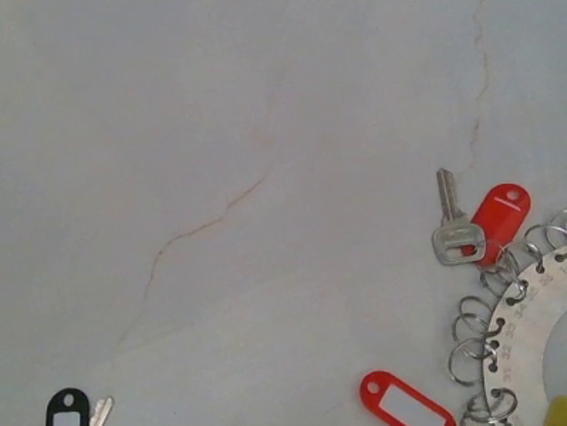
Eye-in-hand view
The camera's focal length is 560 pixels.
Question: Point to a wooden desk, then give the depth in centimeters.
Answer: Not in frame

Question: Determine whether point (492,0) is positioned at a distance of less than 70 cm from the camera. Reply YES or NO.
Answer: YES

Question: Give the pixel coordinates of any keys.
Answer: (408,409)

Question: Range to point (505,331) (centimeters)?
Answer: 27.9

